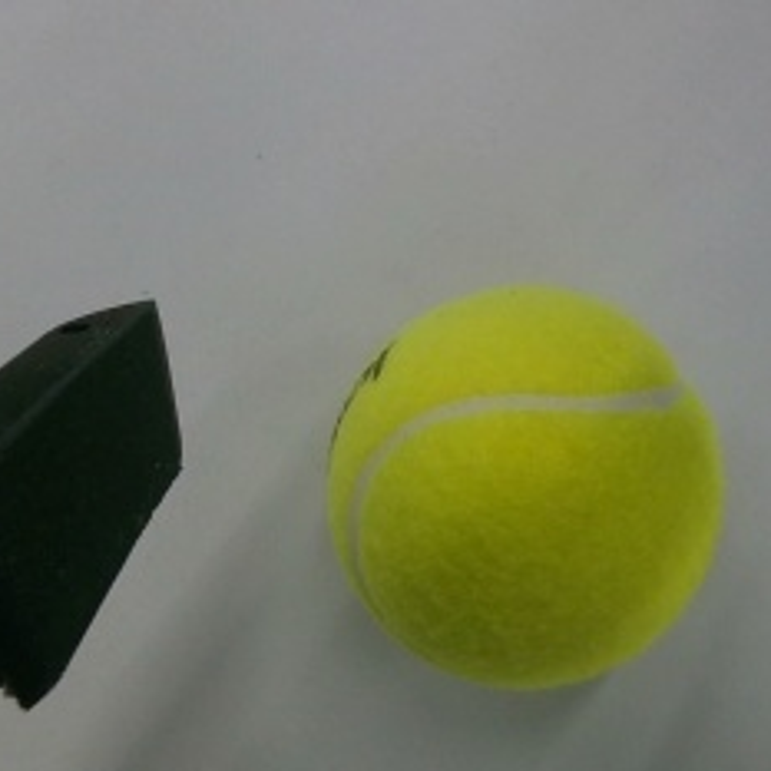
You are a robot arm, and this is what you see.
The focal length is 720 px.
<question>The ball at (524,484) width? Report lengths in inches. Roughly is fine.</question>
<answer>2</answer>
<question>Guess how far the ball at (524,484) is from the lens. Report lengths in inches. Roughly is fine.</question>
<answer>4</answer>
